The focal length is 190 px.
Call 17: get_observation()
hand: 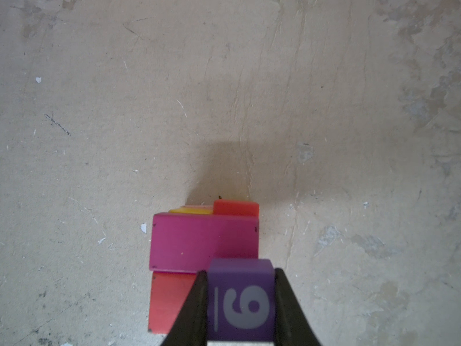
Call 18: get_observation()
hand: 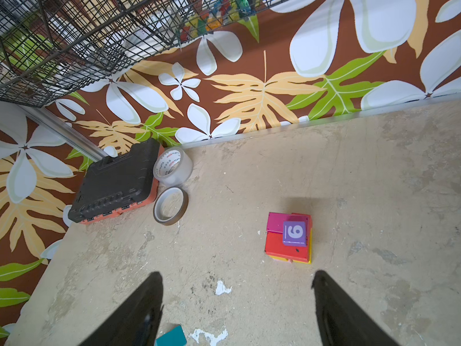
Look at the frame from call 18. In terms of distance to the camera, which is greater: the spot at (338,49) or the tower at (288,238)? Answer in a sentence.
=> I think the spot at (338,49).
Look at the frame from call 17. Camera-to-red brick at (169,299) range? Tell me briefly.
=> Maybe 107 mm.
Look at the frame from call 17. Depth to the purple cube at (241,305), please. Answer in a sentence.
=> The camera is 73 mm from the purple cube at (241,305).
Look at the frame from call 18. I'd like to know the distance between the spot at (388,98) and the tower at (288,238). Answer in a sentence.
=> I get 365 mm.
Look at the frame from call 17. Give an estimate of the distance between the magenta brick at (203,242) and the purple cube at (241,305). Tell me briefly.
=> Just about 42 mm.
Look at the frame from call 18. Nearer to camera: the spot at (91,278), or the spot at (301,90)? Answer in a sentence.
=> The spot at (301,90) sits closer.
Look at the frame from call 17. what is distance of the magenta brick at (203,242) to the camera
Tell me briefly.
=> About 109 mm from the camera.
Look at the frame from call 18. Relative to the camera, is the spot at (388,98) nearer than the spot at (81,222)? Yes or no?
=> yes
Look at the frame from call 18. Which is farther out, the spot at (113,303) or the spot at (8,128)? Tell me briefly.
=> The spot at (8,128), by depth.
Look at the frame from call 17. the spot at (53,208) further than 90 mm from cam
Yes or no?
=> yes
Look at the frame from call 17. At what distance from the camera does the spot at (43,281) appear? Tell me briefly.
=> About 169 mm from the camera.
